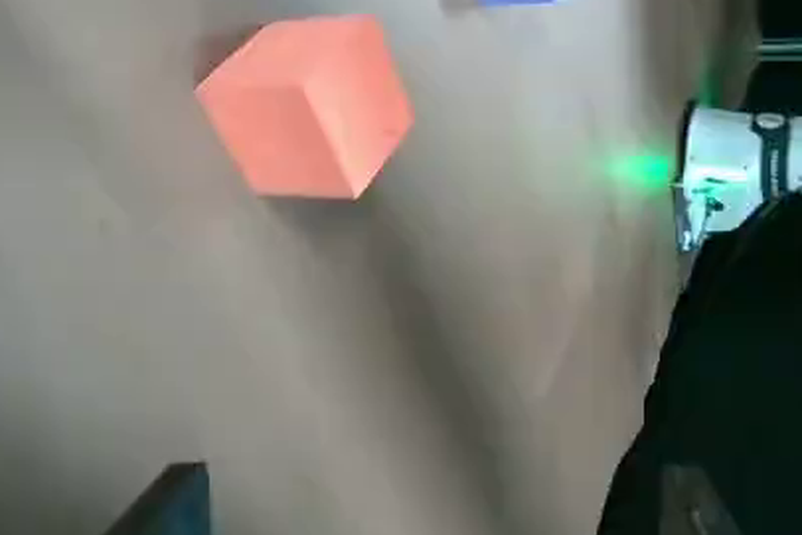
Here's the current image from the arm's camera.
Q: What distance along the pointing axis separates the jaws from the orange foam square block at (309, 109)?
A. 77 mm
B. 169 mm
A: B. 169 mm
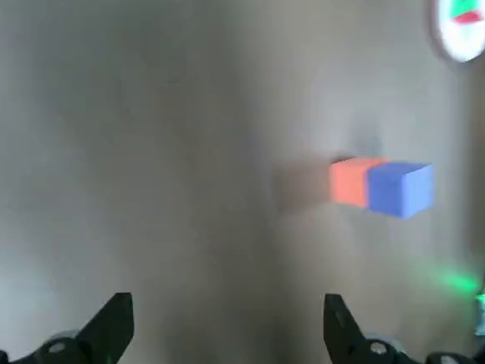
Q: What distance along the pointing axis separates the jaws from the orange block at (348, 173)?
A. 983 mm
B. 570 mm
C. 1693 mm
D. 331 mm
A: D. 331 mm
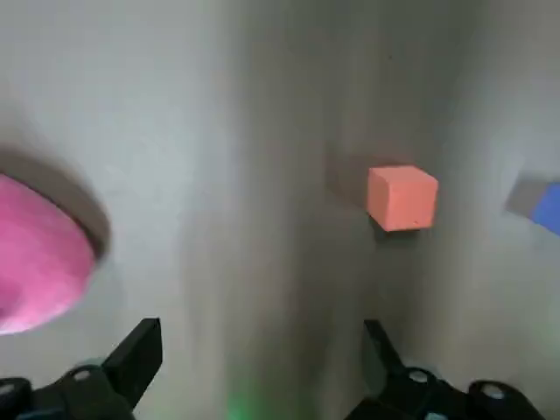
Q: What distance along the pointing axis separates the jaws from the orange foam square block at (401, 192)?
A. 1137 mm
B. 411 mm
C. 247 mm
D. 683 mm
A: C. 247 mm
